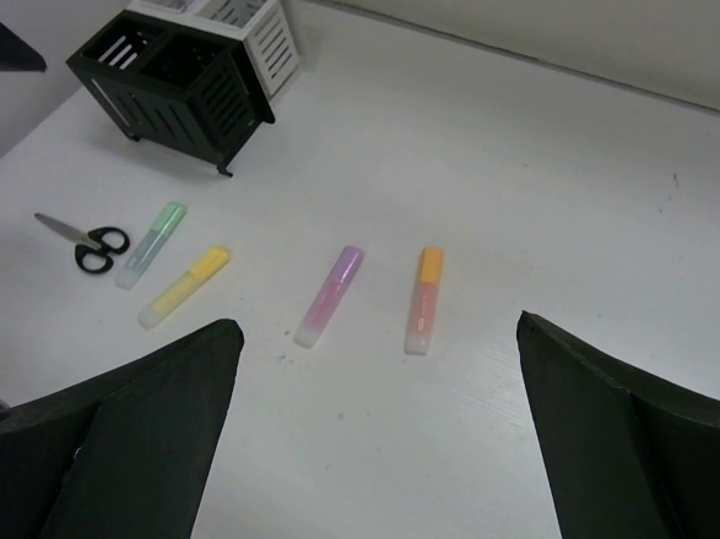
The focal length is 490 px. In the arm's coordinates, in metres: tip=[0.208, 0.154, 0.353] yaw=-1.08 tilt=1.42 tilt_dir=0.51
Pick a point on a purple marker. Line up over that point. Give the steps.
Purple marker: at (336, 284)
Where the gripper would land: (426, 479)
Offset right in the picture ≈ -0.089 m
Offset up in the picture ≈ 0.195 m
Picture right, in the arm's axes = (cos(yaw), sin(yaw)) = (cos(-1.08), sin(-1.08)) = (0.471, -0.882)
Picture up, in the arm's axes = (-sin(yaw), cos(yaw)) = (0.882, 0.471)
Move = offset right × picture right + offset up × picture up = -0.089 × (0.471, -0.882) + 0.195 × (0.882, 0.471) = (0.130, 0.170) m
Goal = tip + move = (0.208, 0.154) + (0.130, 0.170) = (0.338, 0.324) m
Distance to move = √(0.130² + 0.170²) = 0.214 m
Lined up already (within 0.02 m)? 0.214 ≥ 0.02, so no
